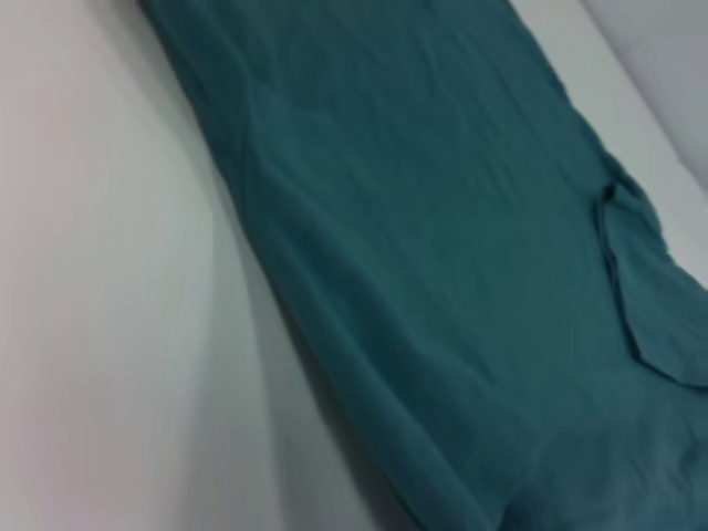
3D dist the spot at pixel x=92, y=217 to the shirt near x=443, y=221: 203 millimeters
true distance the table near x=99, y=277 to the spot at pixel x=669, y=352: 413 millimeters
farther from viewpoint the shirt near x=443, y=221 vs the table near x=99, y=277: The shirt
nearer of the spot at pixel x=204, y=267 and the spot at pixel x=537, y=429: The spot at pixel x=204, y=267
